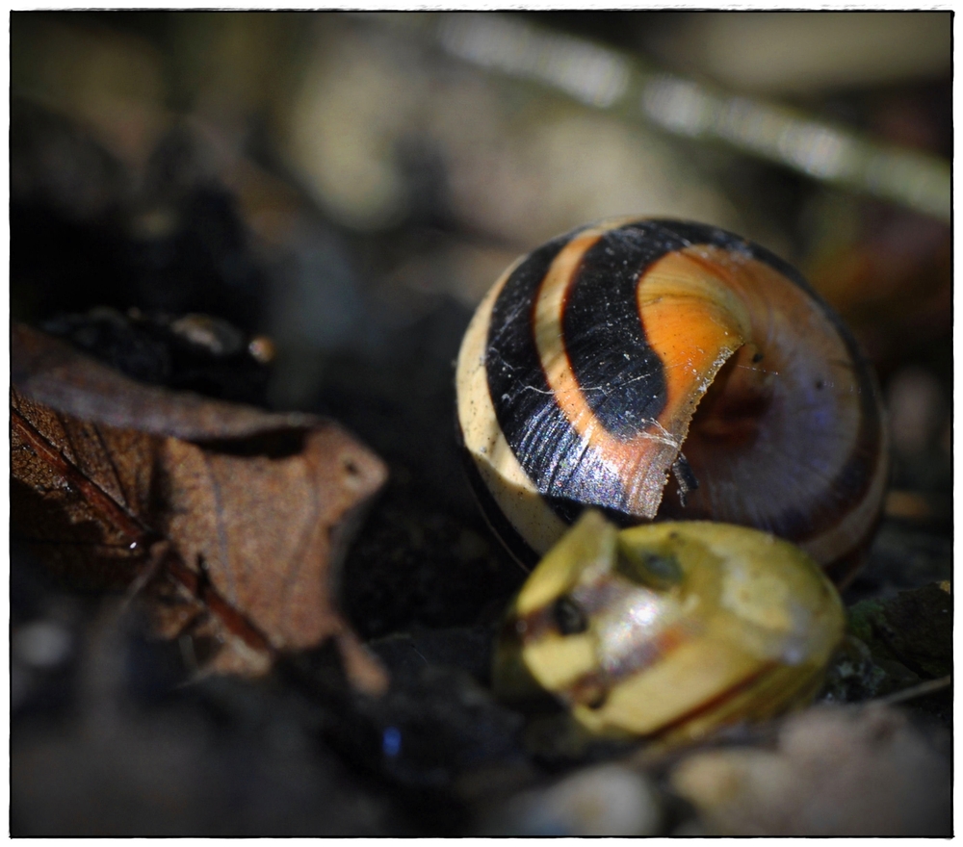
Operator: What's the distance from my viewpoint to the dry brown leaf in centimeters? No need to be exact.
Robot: 6
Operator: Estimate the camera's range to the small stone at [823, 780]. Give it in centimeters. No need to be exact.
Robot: 5
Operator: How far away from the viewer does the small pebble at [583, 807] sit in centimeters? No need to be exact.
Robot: 5
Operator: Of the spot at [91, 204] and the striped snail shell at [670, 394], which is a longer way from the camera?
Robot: spot at [91, 204]
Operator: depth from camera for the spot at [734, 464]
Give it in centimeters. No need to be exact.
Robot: 6
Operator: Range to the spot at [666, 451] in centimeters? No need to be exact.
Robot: 6
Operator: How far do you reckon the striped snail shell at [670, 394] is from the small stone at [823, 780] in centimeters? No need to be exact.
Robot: 2
